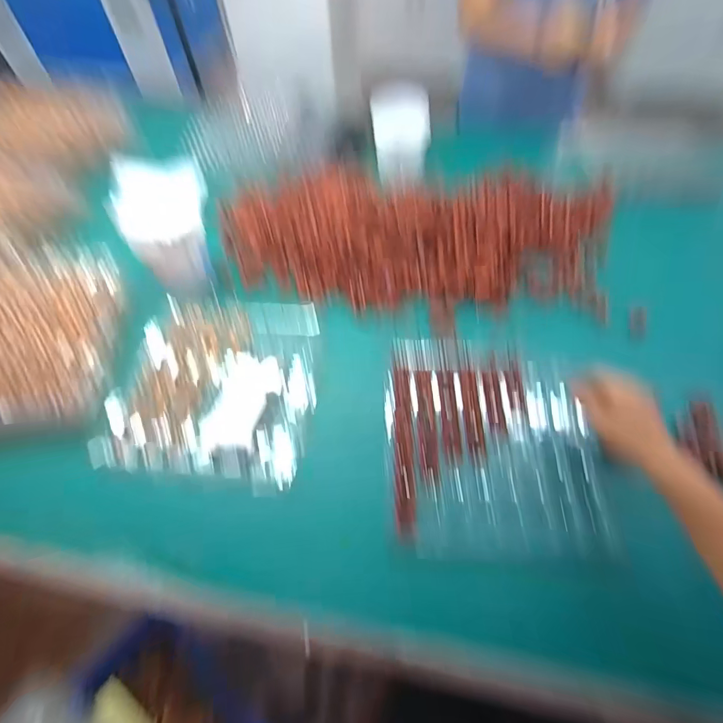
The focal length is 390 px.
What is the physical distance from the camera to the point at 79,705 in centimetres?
48.8

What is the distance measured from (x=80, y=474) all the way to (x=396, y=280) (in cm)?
57.1

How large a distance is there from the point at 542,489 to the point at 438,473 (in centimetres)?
13.2

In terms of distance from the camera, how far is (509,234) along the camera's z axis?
2.413 ft

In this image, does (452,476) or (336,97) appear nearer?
(452,476)

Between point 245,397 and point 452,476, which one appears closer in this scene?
point 452,476

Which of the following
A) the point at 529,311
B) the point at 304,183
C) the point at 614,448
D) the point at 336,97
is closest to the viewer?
the point at 614,448

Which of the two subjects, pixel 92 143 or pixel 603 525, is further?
pixel 92 143

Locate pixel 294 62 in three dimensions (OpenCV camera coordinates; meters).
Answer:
(-0.314, -1.405, 1.842)

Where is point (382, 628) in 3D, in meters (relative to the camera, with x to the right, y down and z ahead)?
(0.027, 0.341, 0.501)

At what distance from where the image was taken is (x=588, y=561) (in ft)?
1.531

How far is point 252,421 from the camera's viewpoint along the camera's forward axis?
56.1cm

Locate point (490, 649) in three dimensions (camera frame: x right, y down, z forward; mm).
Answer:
(153, 341, 464)

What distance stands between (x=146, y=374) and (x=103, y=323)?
10.5 cm

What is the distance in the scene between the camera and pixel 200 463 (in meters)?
0.538

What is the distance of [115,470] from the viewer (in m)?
0.538

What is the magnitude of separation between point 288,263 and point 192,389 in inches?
11.45

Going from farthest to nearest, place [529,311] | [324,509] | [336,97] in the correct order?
[336,97], [529,311], [324,509]

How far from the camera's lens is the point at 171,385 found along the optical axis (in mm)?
605

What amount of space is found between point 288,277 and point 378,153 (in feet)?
1.333

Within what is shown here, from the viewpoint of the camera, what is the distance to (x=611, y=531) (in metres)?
0.477

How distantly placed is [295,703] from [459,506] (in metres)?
0.778

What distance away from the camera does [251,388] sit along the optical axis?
59.5 centimetres
